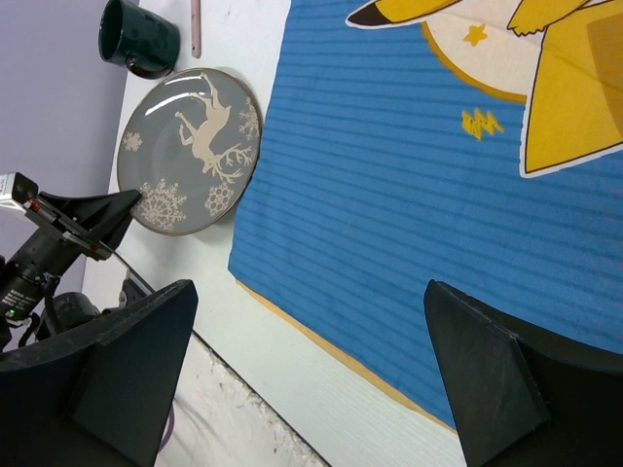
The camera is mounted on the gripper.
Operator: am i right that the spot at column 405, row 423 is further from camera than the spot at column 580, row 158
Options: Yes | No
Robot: Yes
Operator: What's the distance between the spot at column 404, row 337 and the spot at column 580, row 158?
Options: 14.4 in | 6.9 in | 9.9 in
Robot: 6.9 in
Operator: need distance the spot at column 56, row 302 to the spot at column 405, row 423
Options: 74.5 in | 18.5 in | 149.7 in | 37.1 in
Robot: 18.5 in
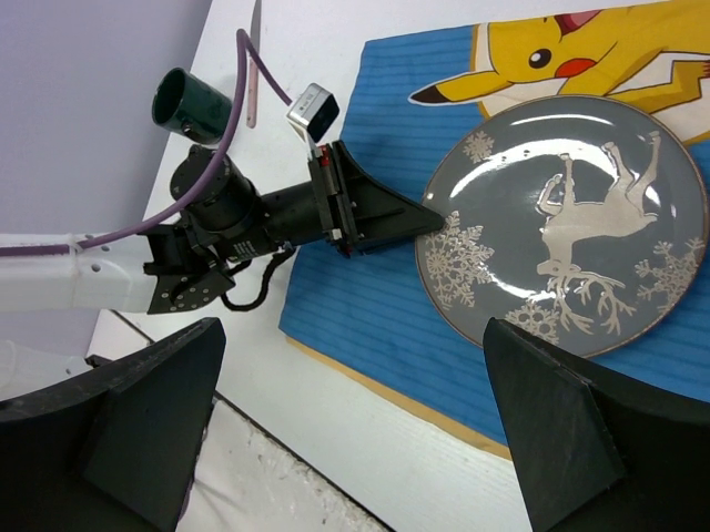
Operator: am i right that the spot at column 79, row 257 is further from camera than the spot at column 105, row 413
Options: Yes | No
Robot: Yes
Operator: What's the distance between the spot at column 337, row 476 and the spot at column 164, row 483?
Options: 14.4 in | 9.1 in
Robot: 14.4 in
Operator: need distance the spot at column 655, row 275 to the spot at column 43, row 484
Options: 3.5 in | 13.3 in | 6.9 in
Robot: 13.3 in
